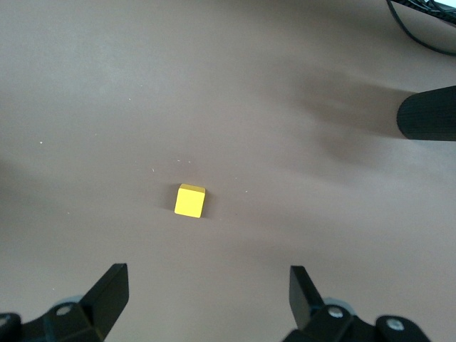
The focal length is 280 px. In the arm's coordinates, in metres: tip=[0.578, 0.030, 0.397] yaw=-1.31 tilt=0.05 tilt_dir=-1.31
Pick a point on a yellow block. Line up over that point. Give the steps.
Yellow block: pixel (190, 195)
Where the gripper would land: (212, 179)
Error right in the picture ≈ -0.041 m
Error up in the picture ≈ -0.024 m
Picture right, in the arm's axes = (cos(yaw), sin(yaw)) = (cos(-1.31), sin(-1.31)) = (0.258, -0.966)
Picture up, in the arm's axes = (-sin(yaw), cos(yaw)) = (0.966, 0.258)
Move = error right * picture right + error up * picture up = -0.041 * (0.258, -0.966) + (-0.024) * (0.966, 0.258) = (-0.034, 0.033) m
New position = tip + move = (0.578, 0.030) + (-0.034, 0.033) = (0.544, 0.063) m
Distance to move = sqrt((-0.034)^2 + 0.033^2) = 0.047 m
Lined up before the move (within 0.02 m)? 0.047 >= 0.02, so no
